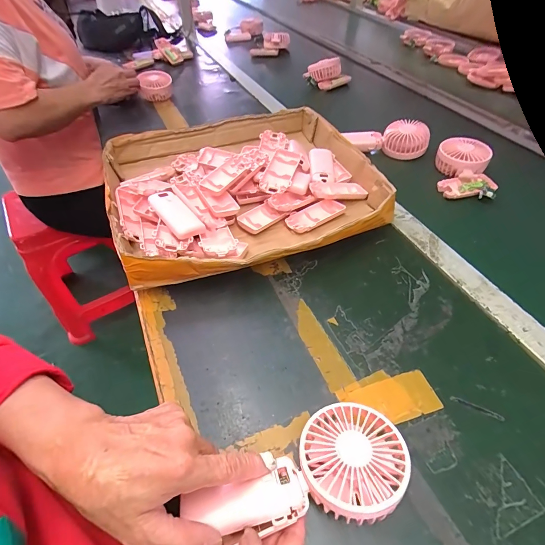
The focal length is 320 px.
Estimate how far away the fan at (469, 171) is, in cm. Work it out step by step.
Edges: (436, 186), (497, 186)
Real size ≈ 10.7 cm
Apparent size = 497 − 436 = 61 px
Depth = focal length × real size ÷ apparent size = 320 × 10.7 ÷ 61 = 56.1 cm
